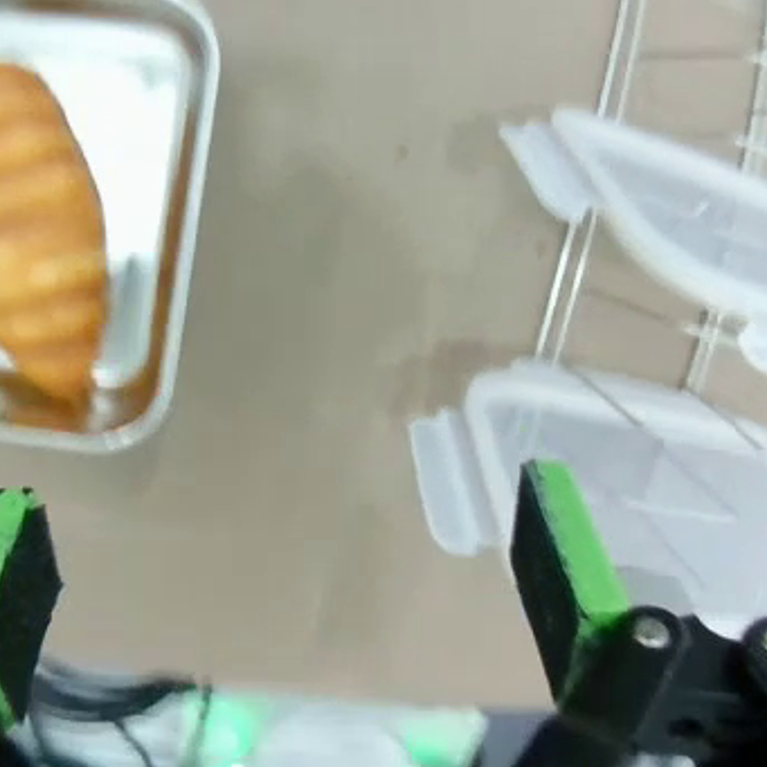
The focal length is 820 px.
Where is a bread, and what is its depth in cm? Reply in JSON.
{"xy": [21, 241], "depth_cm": 30.9}
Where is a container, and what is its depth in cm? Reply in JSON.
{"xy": [120, 41], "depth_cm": 33.6}
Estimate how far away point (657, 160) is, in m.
0.322
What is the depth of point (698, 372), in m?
0.390
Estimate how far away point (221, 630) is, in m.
0.406
